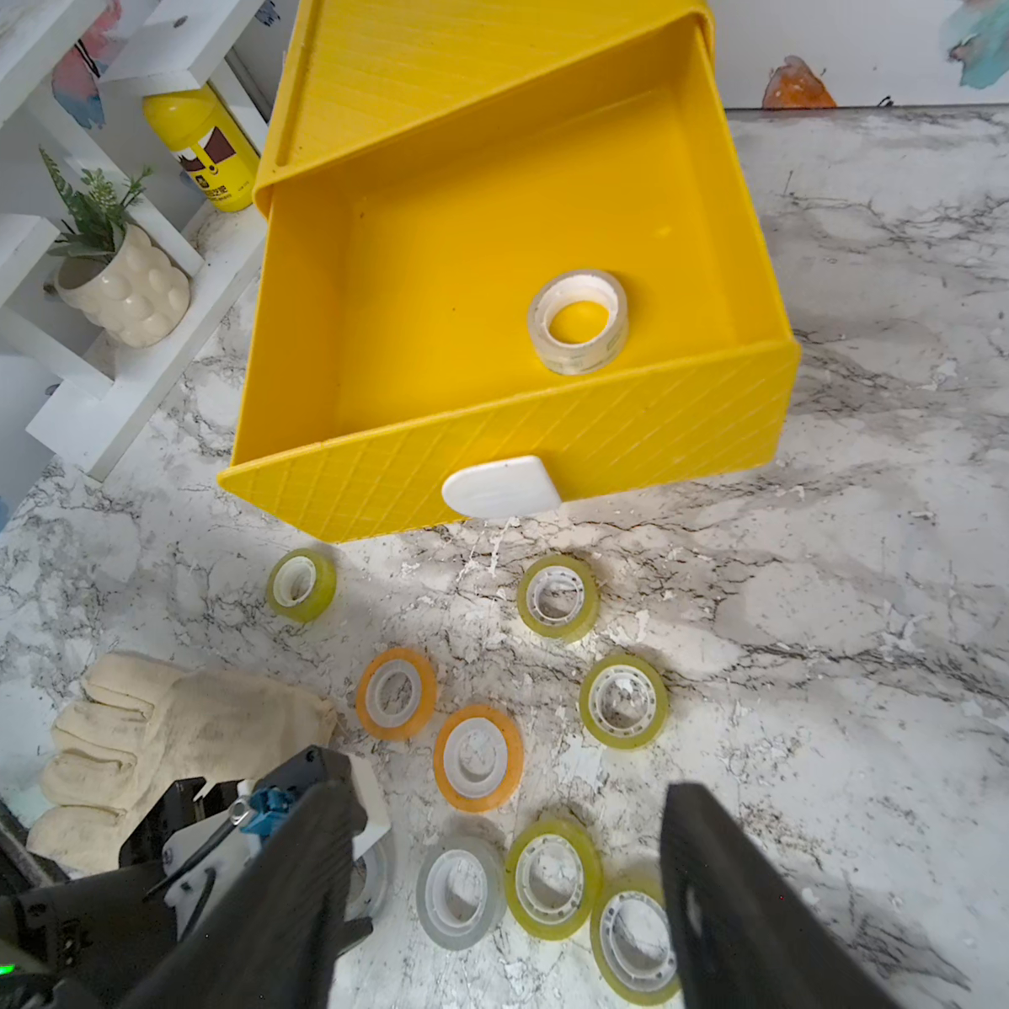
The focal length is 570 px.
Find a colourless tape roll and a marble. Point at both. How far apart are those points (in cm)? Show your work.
Colourless tape roll: at (461, 870), depth ≈ 31.1 cm
Marble: at (960, 624), depth ≈ 28.3 cm
Gap across the image ≈ 28.4 cm
Depth gap = 31.1 - 28.3 = 2.8 cm
Straight-line distance = √(gap across the image² + depth gap²) = √(28.4² + 2.8²) = 28.5 cm
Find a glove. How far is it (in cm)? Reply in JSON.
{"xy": [162, 723], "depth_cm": 40.6}
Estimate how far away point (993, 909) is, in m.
0.239
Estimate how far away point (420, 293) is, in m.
0.257
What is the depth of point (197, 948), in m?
0.061
